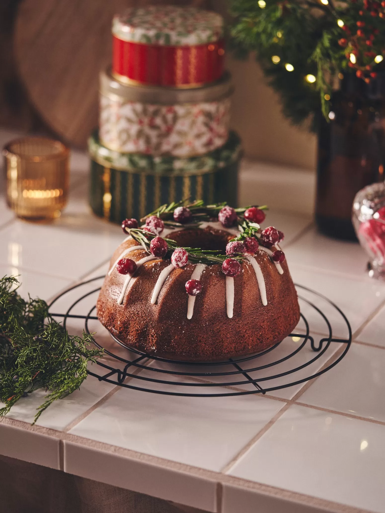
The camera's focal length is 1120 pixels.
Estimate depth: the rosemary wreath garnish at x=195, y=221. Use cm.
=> 124.5
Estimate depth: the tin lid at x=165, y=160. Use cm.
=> 153.2
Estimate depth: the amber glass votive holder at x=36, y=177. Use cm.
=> 155.6
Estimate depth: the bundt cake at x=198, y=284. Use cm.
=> 113.3
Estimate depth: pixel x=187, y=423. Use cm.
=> 112.6
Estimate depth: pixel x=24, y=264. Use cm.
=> 144.1
